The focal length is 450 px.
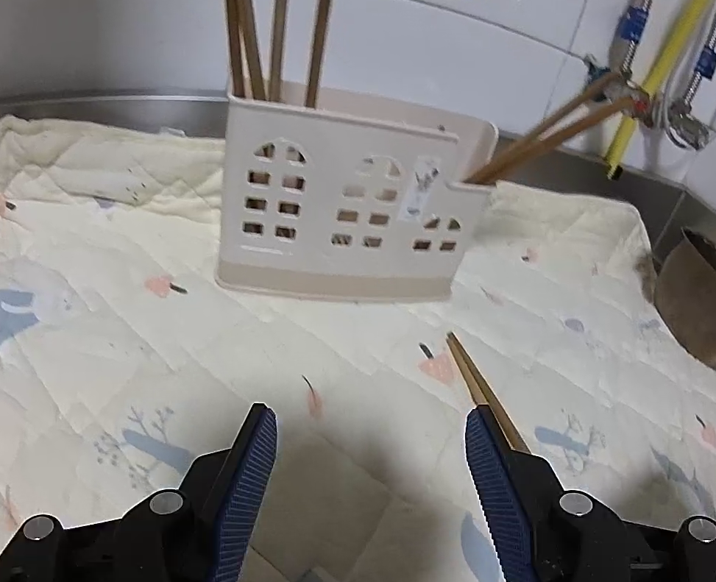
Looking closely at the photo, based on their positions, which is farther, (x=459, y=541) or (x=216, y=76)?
(x=216, y=76)

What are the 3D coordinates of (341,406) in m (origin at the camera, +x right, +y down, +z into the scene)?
(-0.010, 0.070, 0.269)

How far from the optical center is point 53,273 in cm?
28.1

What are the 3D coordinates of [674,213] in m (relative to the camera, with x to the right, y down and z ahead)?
(0.486, -0.122, 0.568)

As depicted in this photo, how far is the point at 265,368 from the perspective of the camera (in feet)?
0.910

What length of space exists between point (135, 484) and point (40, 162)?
0.877ft

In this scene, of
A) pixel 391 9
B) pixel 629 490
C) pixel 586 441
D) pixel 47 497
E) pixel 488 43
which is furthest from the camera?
pixel 488 43

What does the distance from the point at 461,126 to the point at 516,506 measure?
1.024ft

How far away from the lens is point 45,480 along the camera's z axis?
0.178m

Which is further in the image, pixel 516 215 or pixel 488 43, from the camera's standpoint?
pixel 516 215

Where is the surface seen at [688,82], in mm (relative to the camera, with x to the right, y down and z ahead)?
(411, -266, 411)

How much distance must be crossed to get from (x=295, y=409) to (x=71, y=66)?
0.335m

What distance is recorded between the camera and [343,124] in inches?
10.12

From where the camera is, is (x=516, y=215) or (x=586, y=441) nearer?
(x=586, y=441)

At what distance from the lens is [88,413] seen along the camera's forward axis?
8.53 inches

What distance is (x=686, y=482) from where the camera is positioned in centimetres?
25.8

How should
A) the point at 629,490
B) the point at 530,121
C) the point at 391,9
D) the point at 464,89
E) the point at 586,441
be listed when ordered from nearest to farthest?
the point at 629,490, the point at 586,441, the point at 391,9, the point at 464,89, the point at 530,121

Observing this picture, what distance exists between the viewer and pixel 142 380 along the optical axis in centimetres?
24.5

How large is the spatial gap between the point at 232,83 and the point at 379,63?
0.604ft

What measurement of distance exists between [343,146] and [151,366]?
0.584 ft

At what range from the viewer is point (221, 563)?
68 mm

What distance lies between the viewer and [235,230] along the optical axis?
0.302 metres

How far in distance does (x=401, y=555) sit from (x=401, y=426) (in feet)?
0.274
